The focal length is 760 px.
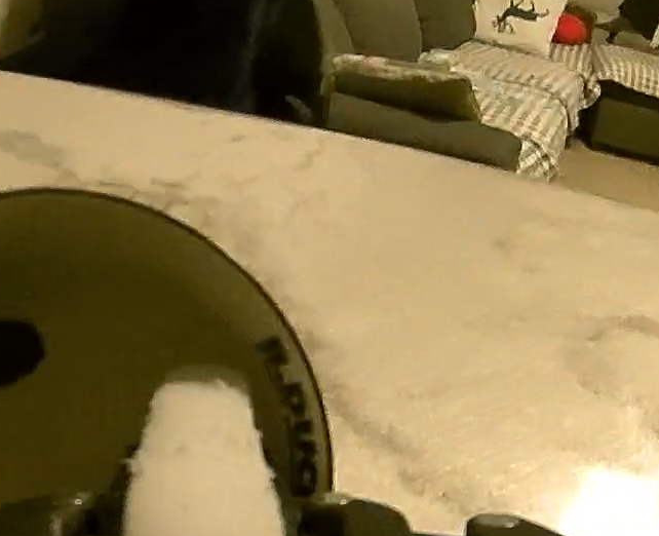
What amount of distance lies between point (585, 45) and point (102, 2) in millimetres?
2996

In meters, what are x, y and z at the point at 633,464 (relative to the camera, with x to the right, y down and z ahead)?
(0.121, 0.074, 0.277)

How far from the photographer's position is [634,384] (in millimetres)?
324

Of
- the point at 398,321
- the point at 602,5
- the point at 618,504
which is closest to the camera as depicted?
the point at 618,504

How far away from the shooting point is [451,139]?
134.3 centimetres

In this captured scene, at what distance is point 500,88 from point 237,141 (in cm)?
204.0

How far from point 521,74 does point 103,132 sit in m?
2.48

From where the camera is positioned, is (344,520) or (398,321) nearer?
(344,520)

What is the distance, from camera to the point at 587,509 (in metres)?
0.25

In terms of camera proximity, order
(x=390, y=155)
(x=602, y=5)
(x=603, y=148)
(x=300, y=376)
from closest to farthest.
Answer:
(x=300, y=376) → (x=390, y=155) → (x=603, y=148) → (x=602, y=5)

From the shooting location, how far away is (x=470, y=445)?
27.7cm

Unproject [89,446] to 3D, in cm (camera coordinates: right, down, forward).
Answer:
(-5.7, 4.3, 17.5)

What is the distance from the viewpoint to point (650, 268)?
1.408 ft

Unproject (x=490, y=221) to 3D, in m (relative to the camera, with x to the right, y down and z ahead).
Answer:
(0.098, -0.028, 0.460)

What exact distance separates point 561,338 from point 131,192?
0.26 m

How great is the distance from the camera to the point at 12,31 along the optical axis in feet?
4.12

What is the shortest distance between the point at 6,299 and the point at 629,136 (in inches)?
140.55

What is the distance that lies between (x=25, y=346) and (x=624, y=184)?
124.62 inches

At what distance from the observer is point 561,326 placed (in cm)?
36.2

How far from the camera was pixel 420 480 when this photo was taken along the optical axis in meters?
0.26

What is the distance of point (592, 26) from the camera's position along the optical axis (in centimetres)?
373.5

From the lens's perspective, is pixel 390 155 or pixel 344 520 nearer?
pixel 344 520

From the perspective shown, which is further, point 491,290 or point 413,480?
point 491,290
